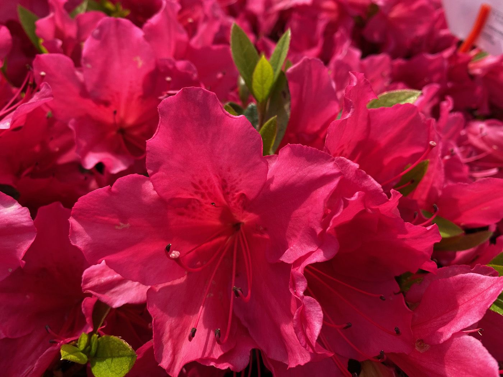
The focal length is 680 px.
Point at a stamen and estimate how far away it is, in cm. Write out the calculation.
Pixel: (231, 296)
Edges: (224, 343), (236, 239)
Size in pixels = sqrt((236 - 224)^2 + (343 - 239)^2) = 105 px
Physical size: about 2.7 cm
Depth = focal length * physical size / size in pixels = 680 * 2.7 / 105 = 17.5 cm
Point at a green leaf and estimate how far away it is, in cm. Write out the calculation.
Pixel: (279, 108)
Edges: (275, 151), (281, 71)
Size in pixels = sqrt((281 - 275)^2 + (151 - 71)^2) = 80 px
Physical size: about 2.5 cm
Depth = focal length * physical size / size in pixels = 680 * 2.5 / 80 = 21.2 cm
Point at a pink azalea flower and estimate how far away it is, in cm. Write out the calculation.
Pixel: (106, 94)
Edges: (104, 19), (112, 173)
Size in pixels = sqrt((112 - 104)^2 + (173 - 19)^2) = 154 px
Physical size: about 4.8 cm
Depth = focal length * physical size / size in pixels = 680 * 4.8 / 154 = 21.2 cm
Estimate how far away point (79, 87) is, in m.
0.211
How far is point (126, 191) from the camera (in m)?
0.175
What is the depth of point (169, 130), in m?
0.170
